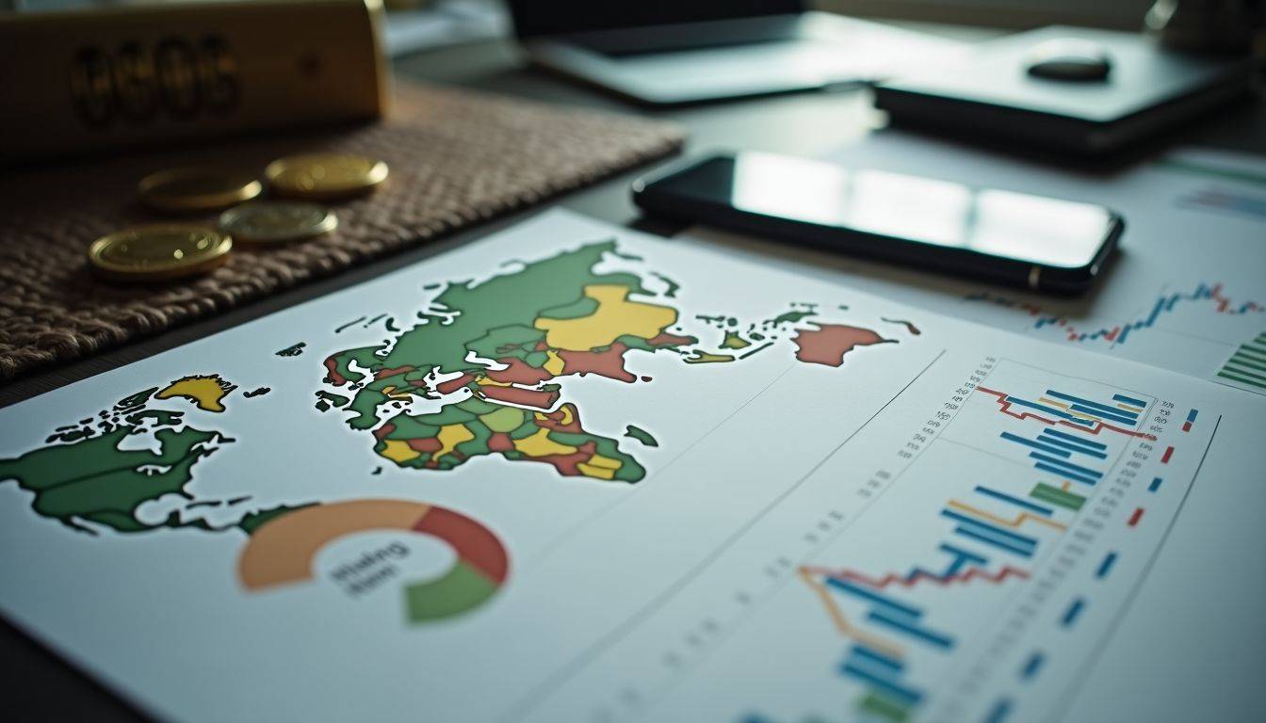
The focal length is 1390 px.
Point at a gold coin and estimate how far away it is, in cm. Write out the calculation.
Position in the image: (158, 252)
Endpoints: (88, 257), (232, 246)
Span in the image = √((232 − 88)² + (257 − 246)²) = 144 px
Actual span ≈ 3.9 cm
Distance = focal length × actual span ÷ span in the image = 1390 × 3.9 ÷ 144 = 37.6 cm
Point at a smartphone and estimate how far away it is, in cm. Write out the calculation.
Position in the image: (891, 216)
Endpoints: (641, 179), (1111, 250)
Span in the image = √((1111 − 641)² + (250 − 179)²) = 475 px
Actual span ≈ 13.9 cm
Distance = focal length × actual span ÷ span in the image = 1390 × 13.9 ÷ 475 = 40.7 cm
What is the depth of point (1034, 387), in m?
0.32
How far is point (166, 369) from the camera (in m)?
0.33
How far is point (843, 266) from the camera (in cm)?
39.3
